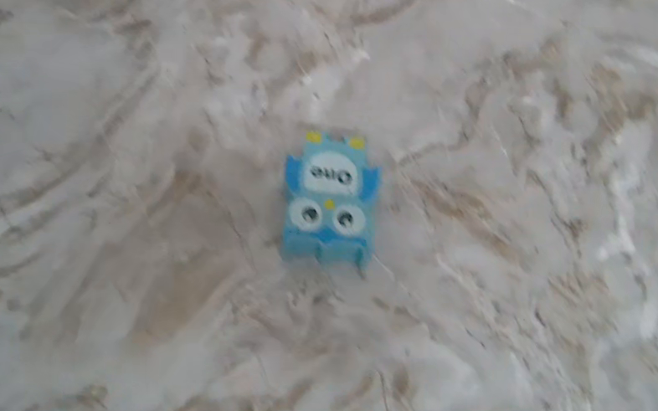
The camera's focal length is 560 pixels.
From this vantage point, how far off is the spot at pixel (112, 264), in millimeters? The spot at pixel (112, 264) sits about 299 mm away.
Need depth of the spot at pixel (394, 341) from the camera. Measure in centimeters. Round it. The depth is 29 cm.
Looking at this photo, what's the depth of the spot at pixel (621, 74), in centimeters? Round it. Its depth is about 39 cm.
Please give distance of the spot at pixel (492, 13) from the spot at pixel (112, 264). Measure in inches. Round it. About 12 in apart.
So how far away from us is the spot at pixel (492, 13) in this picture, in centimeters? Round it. About 41 cm.
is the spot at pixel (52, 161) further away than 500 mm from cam No
